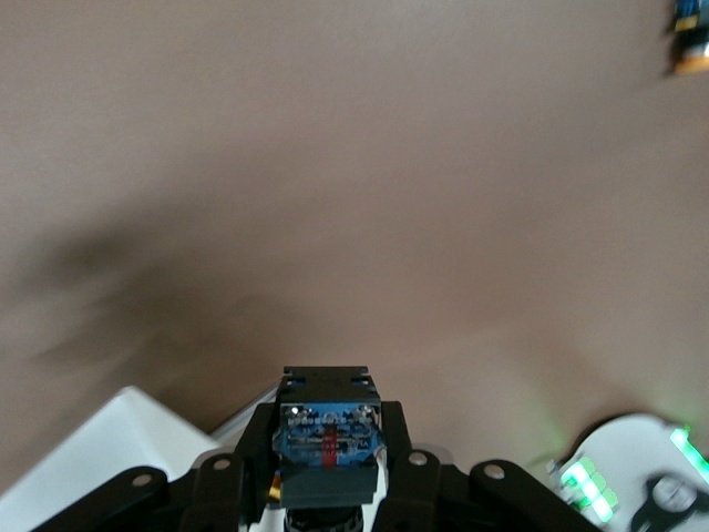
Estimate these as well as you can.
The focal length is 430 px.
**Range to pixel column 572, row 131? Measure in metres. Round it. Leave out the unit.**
0.43

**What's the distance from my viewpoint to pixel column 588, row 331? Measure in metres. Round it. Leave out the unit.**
0.55

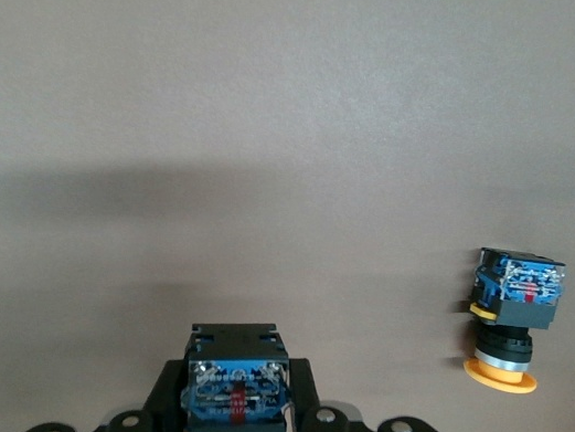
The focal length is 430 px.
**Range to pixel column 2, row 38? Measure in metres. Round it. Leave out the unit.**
0.21

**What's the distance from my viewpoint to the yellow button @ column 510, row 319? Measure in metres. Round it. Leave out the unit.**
0.23

